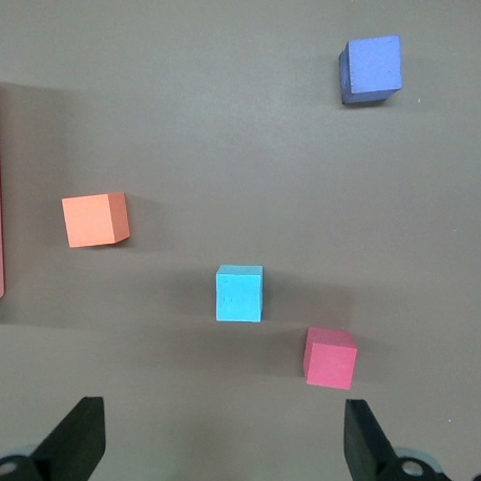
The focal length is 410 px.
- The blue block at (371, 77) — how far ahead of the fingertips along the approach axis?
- ~32.4 cm.
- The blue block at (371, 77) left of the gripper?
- No.
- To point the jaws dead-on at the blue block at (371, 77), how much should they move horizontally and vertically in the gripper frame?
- Right 14.7 cm and up 23.9 cm.
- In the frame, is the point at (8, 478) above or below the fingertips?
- Below.
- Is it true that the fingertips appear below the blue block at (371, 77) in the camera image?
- Yes.
